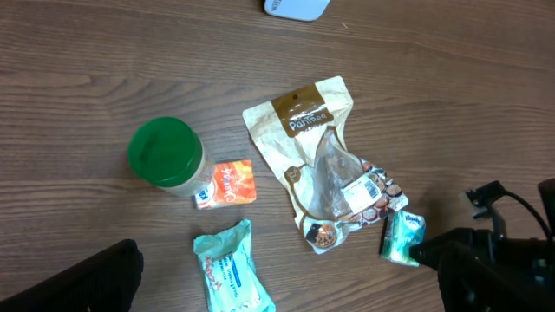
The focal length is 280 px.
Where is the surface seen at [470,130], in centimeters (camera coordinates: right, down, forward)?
(35.6, -4.8, 51.7)

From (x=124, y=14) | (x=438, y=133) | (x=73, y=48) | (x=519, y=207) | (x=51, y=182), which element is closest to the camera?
(x=51, y=182)

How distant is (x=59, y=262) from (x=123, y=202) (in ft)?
0.287

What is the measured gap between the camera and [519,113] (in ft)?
1.854

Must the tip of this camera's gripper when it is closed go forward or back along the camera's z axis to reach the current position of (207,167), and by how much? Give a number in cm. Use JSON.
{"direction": "forward", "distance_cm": 21.5}

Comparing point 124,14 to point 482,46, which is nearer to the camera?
point 124,14

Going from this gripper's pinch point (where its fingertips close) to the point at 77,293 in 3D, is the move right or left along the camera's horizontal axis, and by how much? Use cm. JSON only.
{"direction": "left", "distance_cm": 4.4}

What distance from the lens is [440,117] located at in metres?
0.497

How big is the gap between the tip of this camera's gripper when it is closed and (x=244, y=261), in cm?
25.7

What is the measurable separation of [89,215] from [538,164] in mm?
785

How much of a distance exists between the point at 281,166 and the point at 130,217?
0.198 m

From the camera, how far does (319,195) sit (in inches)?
15.72

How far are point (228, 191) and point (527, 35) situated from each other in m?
0.715

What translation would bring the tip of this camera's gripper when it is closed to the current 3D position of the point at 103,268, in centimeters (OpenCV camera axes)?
(-4.4, -0.5, -2.3)

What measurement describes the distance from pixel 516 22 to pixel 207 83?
664 mm

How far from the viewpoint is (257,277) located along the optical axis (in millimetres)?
372

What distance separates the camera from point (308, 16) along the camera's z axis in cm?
41.3

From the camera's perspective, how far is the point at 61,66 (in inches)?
12.75

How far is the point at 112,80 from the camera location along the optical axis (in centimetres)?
33.9

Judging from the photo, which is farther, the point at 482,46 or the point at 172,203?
the point at 482,46

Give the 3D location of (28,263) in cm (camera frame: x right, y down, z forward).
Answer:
(-26.6, 11.3, 29.6)

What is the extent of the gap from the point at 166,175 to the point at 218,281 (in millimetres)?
146

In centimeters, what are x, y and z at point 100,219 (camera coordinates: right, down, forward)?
(-20.4, 7.3, 32.0)

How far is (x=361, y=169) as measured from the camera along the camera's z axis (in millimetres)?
389

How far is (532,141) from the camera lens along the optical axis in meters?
0.568

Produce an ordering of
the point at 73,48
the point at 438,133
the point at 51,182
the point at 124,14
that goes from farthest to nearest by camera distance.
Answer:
1. the point at 438,133
2. the point at 124,14
3. the point at 73,48
4. the point at 51,182
